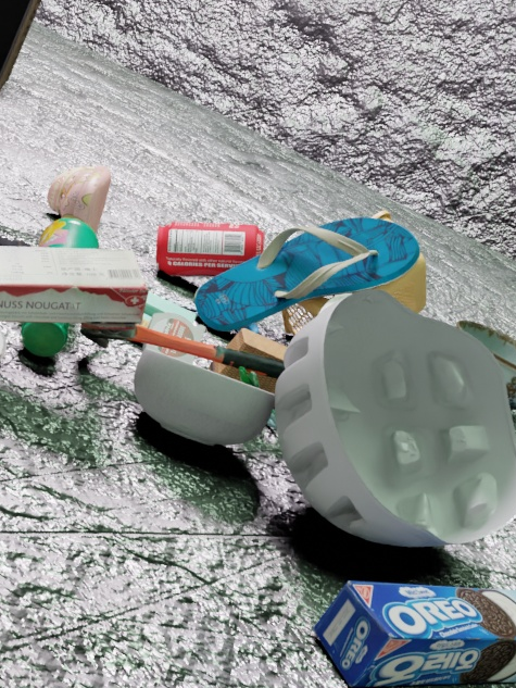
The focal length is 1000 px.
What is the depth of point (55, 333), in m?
1.010
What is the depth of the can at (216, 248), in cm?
135.9
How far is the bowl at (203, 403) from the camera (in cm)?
93.0
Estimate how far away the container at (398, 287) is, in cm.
134.4
